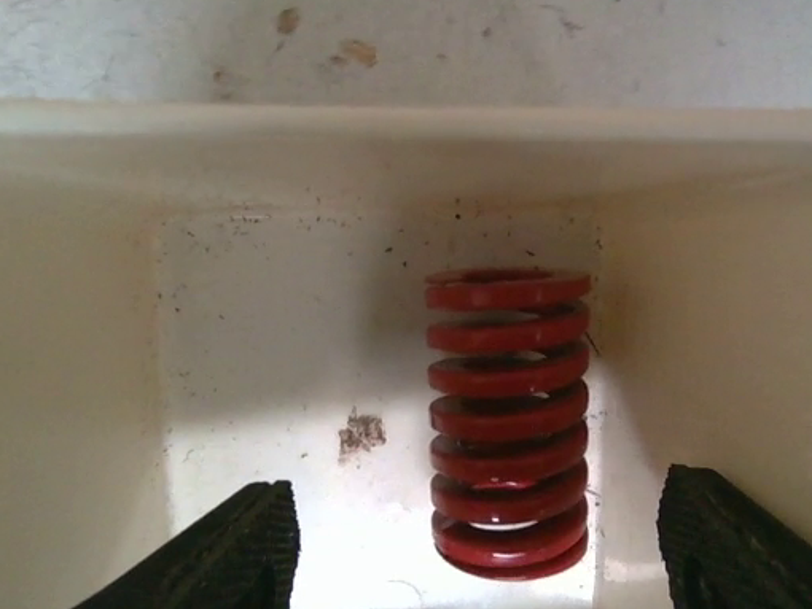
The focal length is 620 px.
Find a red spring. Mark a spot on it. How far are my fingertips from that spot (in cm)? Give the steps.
Where the fingertips would meet: at (469, 504), depth ≈ 9.6 cm
Red spring: at (508, 446), depth ≈ 10.2 cm
Forward = object depth − fingertip depth = 10.2 − 9.6 = 0.6 cm
Right of the fingertips ≈ 0.7 cm
Down from the fingertips ≈ -0.8 cm
Total distance = √(forward² + right² + down²) = √(0.6² + 0.7² + (-0.8)²) = 1.2 cm
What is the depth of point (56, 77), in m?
0.114
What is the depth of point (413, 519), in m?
0.130
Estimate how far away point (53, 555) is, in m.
0.096
